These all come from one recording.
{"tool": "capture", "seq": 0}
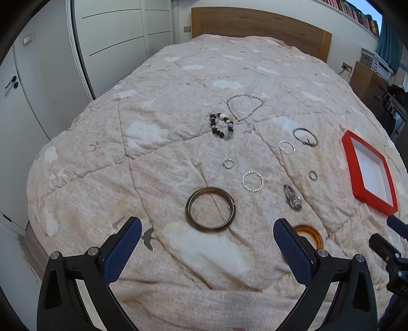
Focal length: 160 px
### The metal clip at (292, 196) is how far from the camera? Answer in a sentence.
The z-distance from the camera to the metal clip at (292, 196) is 245 millimetres.

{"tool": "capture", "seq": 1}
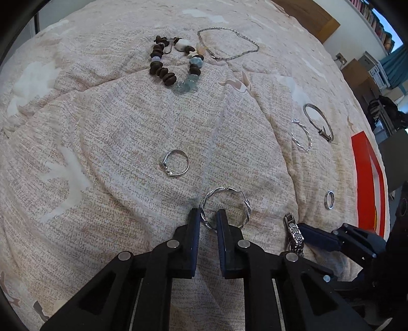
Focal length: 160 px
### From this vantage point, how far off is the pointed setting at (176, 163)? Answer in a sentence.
The picture puts the pointed setting at (176, 163) at a depth of 99 millimetres.

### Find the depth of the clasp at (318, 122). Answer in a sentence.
From where the picture was taken, the clasp at (318, 122) is about 176 millimetres away.

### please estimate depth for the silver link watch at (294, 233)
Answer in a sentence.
The z-distance from the camera to the silver link watch at (294, 233) is 117 millimetres.

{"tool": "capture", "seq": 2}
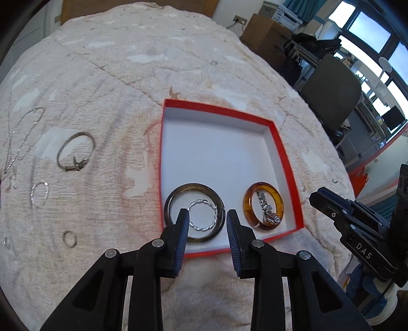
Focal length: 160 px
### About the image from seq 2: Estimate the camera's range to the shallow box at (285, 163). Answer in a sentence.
Seen from the camera, the shallow box at (285, 163) lies at a depth of 248 millimetres.

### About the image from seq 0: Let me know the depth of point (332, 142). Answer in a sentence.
Point (332, 142) appears at a camera distance of 312 millimetres.

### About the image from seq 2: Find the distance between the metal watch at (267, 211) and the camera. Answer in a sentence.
The distance from the camera to the metal watch at (267, 211) is 226 millimetres.

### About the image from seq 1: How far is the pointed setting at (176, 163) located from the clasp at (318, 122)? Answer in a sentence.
A string stretched from the pointed setting at (176, 163) to the clasp at (318, 122) would measure 207 millimetres.

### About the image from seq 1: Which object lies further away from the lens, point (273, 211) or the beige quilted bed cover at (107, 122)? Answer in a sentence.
Comparing how far point (273, 211) and the beige quilted bed cover at (107, 122) are from the camera, the farther is point (273, 211).

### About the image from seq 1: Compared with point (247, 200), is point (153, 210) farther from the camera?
No

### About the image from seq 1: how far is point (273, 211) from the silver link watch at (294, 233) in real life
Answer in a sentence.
The actual distance between the silver link watch at (294, 233) and point (273, 211) is close to 33 millimetres.

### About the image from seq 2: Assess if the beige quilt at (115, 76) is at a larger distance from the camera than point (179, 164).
Yes

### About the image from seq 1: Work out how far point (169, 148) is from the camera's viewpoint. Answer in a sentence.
Point (169, 148) lies at roughly 100 millimetres from the camera.

